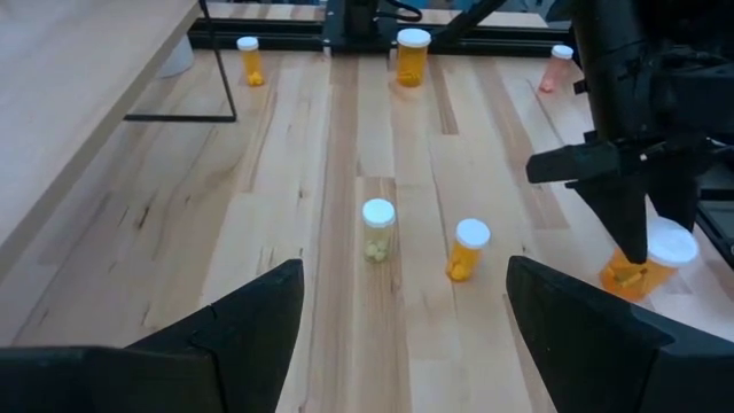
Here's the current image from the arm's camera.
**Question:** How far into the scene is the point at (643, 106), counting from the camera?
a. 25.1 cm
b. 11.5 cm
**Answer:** a.

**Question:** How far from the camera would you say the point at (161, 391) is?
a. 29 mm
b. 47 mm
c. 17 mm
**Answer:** b.

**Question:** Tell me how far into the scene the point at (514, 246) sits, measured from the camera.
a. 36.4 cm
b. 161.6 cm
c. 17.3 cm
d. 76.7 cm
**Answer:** a.

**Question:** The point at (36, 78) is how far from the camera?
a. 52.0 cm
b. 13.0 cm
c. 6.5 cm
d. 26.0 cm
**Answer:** d.

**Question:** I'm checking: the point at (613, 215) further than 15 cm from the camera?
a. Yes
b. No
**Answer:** a.

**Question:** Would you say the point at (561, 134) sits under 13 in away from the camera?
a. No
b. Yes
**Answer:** a.

